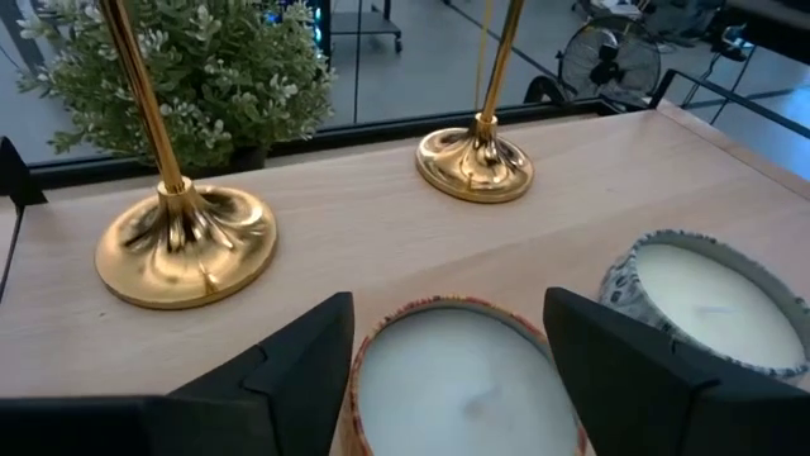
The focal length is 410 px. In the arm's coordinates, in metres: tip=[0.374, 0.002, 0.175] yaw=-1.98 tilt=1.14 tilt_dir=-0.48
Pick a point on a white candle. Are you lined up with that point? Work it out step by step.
White candle: pixel (467, 385)
Spot straight below the gripper: (438, 324)
Gap right in the image ≈ 0.007 m
Gap up in the image ≈ -0.017 m
Image right, in the arm's axes = (cos(yaw), sin(yaw)) = (cos(-1.98), sin(-1.98)) = (-0.398, -0.917)
Image up, in the arm's axes = (-sin(yaw), cos(yaw)) = (0.917, -0.398)
Move = gap right * image right + gap up * image up = 0.007 * (-0.398, -0.917) + (-0.017) * (0.917, -0.398) = (-0.018, 0.000) m
Target = tip + move = (0.374, 0.002) + (-0.018, 0.000) = (0.356, 0.002) m
Distance to move = sqrt((-0.018)^2 + 0.000^2) = 0.018 m
Lined up (within 0.02 m)? 0.018 < 0.02, so yes
